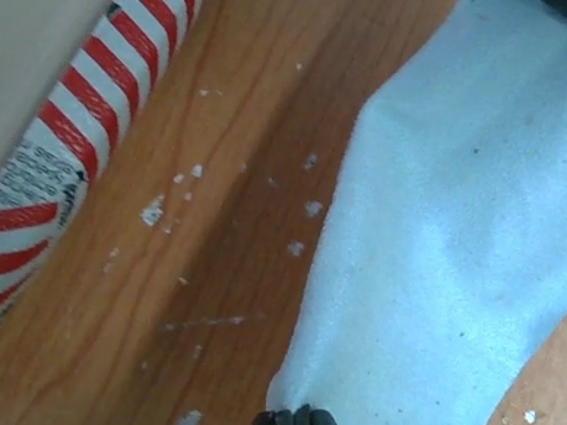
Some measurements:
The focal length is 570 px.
> How far does the light blue cloth seen at [494, 194] lie from the point of view of this shot? (Unit: cm) Digits only.
11.7
> How far are the light blue cloth seen at [494, 194] and the point at [288, 409] from each other? (Unit: cm) Digits only.
6.0
> is the camera less than 20 cm away from the flag-patterned case seen at [40, 162]
yes
> How far off is the point at [288, 409] from whoever took this picture? (Unit: cm) Digits only.
9.5
